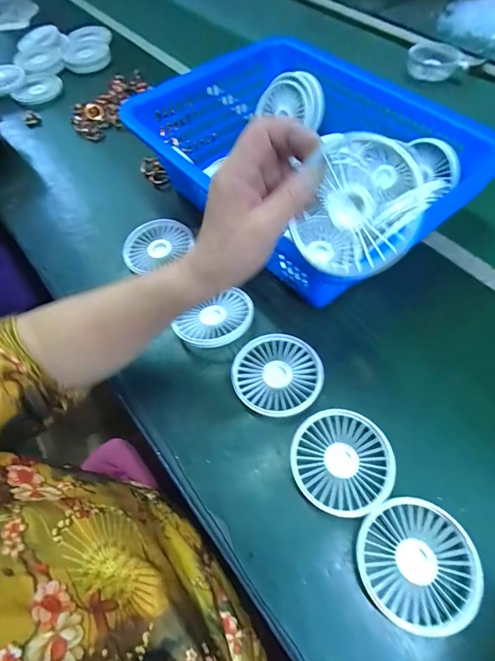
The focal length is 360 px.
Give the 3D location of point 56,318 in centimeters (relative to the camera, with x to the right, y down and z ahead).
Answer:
(-16.6, -1.0, 31.2)

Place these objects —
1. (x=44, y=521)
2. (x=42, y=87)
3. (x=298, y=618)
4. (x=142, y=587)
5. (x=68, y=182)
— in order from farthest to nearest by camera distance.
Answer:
(x=42, y=87) → (x=68, y=182) → (x=298, y=618) → (x=142, y=587) → (x=44, y=521)

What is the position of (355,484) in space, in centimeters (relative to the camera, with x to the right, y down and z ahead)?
(9.5, 13.6, 31.8)

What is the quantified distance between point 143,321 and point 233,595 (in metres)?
0.280

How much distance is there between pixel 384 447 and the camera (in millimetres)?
331

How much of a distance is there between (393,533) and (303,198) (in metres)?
0.277

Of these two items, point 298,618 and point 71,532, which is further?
point 298,618

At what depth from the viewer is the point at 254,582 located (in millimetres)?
293

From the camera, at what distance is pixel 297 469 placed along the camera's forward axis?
0.325 meters

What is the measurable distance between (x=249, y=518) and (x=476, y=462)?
0.244m

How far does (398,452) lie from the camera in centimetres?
42.5

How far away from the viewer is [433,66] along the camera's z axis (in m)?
0.682

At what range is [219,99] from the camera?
21.10 inches

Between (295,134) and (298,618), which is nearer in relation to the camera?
(295,134)

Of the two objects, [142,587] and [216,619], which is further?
[216,619]

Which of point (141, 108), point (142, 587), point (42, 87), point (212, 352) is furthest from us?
point (42, 87)

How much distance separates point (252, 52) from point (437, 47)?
412mm

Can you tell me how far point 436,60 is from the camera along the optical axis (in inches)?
26.73

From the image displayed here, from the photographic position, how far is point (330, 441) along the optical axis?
0.337 meters

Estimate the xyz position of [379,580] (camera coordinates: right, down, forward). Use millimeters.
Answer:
(104, 196, 283)

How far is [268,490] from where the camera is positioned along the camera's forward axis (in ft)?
1.072

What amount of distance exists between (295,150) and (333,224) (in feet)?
0.186

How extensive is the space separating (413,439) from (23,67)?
0.883 metres
